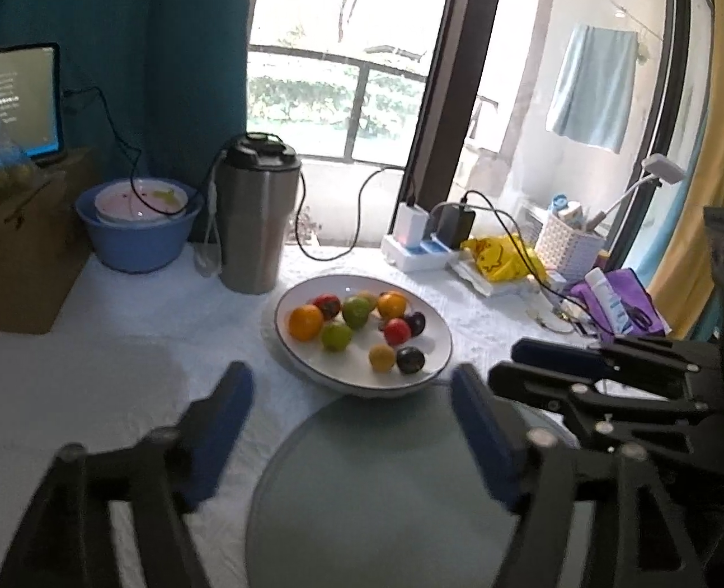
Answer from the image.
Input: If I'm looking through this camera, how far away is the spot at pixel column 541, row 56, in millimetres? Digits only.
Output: 1598
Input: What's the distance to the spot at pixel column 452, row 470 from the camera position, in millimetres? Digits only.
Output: 245
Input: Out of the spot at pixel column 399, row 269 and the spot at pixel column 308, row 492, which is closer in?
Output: spot at pixel column 308, row 492
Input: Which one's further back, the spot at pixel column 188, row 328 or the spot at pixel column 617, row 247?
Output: spot at pixel column 617, row 247
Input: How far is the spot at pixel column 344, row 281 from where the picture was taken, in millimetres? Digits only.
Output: 404
